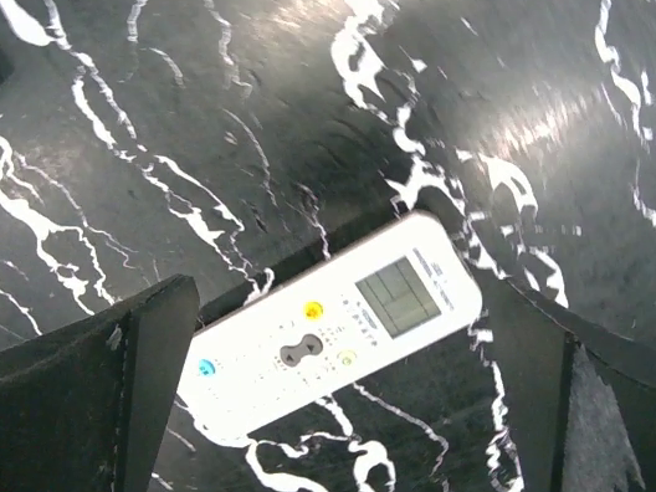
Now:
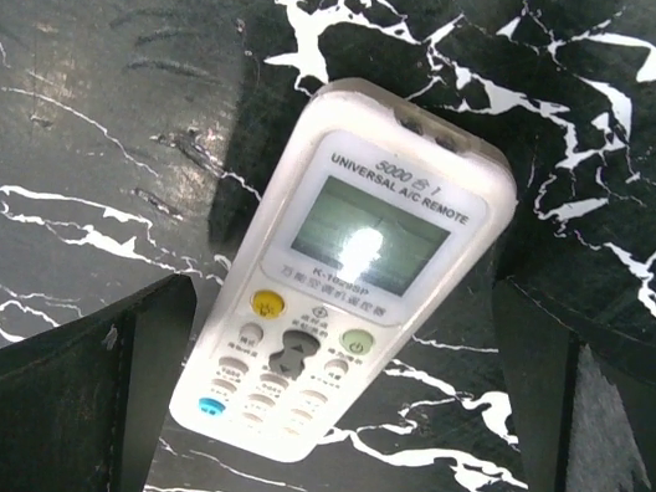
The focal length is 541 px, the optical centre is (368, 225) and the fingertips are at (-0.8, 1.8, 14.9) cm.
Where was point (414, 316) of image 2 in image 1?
[389, 357]
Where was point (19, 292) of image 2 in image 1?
[91, 225]
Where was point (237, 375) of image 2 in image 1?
[247, 351]
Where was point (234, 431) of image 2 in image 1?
[205, 396]
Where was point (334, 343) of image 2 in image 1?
[332, 354]
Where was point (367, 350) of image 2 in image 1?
[350, 366]
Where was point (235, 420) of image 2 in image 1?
[212, 388]
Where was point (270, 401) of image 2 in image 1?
[252, 380]
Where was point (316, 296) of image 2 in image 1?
[345, 318]
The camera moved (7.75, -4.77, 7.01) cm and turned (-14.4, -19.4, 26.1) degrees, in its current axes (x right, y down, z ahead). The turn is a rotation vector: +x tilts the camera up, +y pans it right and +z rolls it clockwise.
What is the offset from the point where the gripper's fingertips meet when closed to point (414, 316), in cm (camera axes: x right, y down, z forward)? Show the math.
In image 1: (389, 357)
Lens distortion: small
Corrected for the turn = (389, 357) rotated by (14.4, 19.4, -26.1) degrees = (604, 160)
Parallax in x = 604 - 414 = 190 px
Pixels from centre = 604 - 368 = 236 px
Depth = (focal length * move right - pixels from centre * move ahead) / parallax = (541 * 7.75 - 236 * 7.01) / 190 = (4192.75 - 1654.36) / 190 = 2538.39 / 190 = 13.4 cm
Right of the camera = (x - centre x) * depth / focal length = (414 - 368) * 13.4 / 541 = 1.1 cm
Down from the camera = (y - centre y) * depth / focal length = (316 - 225) * 13.4 / 541 = 2.3 cm
Offset = (right, down, depth) - fingertips = (1.1, 2.3, 13.4) - (-0.8, 1.8, 14.9) = (1.9, 0.5, -1.5) cm
Between the fingers? yes
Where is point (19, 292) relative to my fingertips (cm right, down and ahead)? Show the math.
In image 1: (91, 225)
Lens distortion: small
Corrected for the turn = (91, 225) rotated by (14.4, 19.4, -26.1) degrees = (285, 170)
Parallax in x = 285 - 19 = 266 px
Pixels from centre = 285 - 368 = -83 px
Depth = (focal length * move right - pixels from centre * move ahead) / parallax = (541 * 7.75 - (-83) * 7.01) / 266 = (4192.75 - (-581.83)) / 266 = 4774.58 / 266 = 17.9 cm
Right of the camera ~ -11.7 cm
Down from the camera ~ 2.2 cm
Offset = (right, down, depth) - fingertips = (-11.7, 2.2, 17.9) - (-0.8, 1.8, 14.9) = (-10.9, 0.4, 3.0) cm
Between the fingers? no
